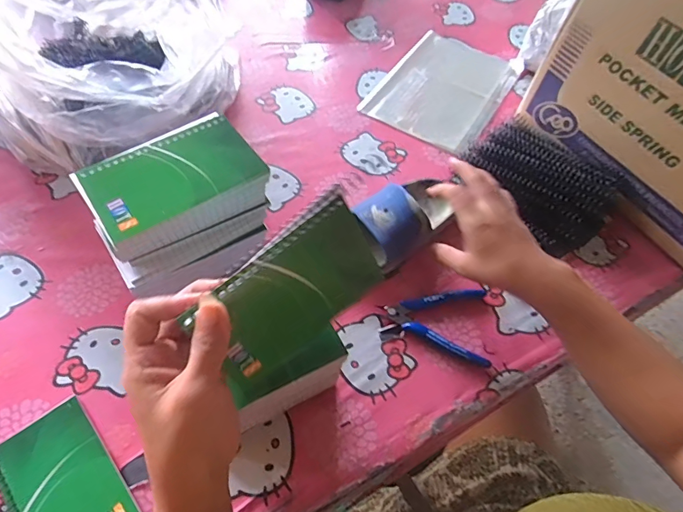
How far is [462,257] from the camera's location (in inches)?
17.32

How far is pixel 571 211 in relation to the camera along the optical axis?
0.523 meters

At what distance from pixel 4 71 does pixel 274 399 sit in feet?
1.459

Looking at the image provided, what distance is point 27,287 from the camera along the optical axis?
1.492 ft

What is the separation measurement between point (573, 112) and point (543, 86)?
0.191 ft

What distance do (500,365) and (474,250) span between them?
123mm

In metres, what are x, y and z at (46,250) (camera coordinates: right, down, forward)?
(-0.342, -0.007, 0.481)

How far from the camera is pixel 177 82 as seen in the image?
0.496m

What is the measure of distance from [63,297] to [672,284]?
2.266 feet

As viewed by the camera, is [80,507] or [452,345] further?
[452,345]

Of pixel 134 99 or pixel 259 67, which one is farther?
pixel 259 67

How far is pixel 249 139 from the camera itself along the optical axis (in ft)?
1.986

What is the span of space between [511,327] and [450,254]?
0.106m

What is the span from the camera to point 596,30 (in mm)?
514

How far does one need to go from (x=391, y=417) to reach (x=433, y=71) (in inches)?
22.01

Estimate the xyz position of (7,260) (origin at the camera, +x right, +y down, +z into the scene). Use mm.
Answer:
(-382, 5, 472)

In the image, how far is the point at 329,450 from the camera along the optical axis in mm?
393

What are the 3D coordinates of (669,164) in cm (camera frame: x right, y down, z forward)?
(36.1, -10.1, 49.7)

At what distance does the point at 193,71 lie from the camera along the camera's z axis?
0.497m

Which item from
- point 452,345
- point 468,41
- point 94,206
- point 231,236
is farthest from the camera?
point 468,41

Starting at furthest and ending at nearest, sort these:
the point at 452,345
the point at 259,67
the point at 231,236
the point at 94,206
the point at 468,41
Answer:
the point at 468,41 > the point at 259,67 > the point at 452,345 > the point at 231,236 > the point at 94,206

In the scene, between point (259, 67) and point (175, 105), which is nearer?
point (175, 105)

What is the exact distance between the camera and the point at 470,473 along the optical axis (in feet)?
1.851
